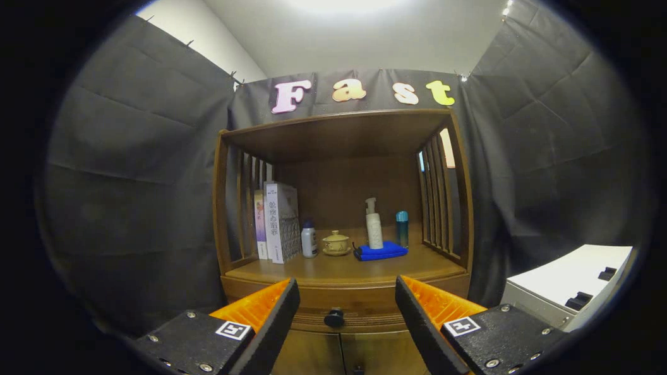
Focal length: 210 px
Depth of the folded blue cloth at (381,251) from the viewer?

543 mm

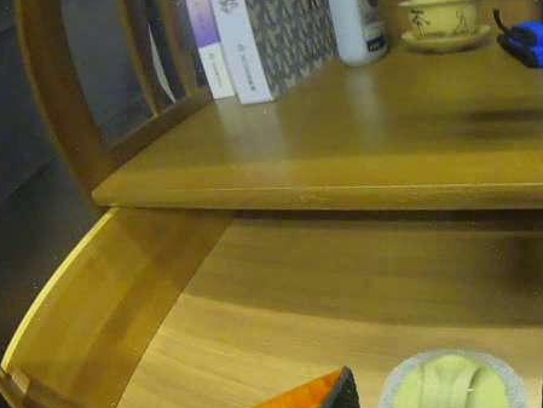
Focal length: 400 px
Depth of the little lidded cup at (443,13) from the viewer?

288 mm

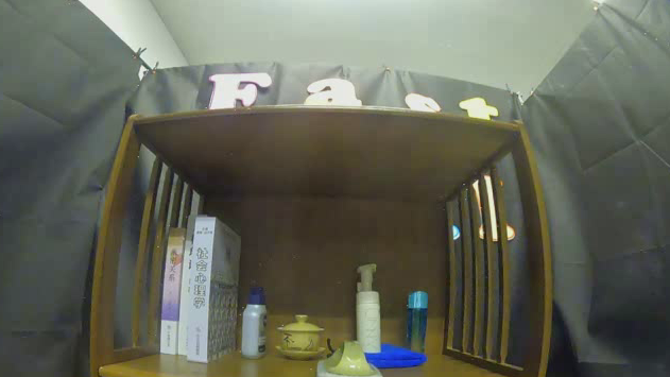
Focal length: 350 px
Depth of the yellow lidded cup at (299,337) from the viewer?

519 mm

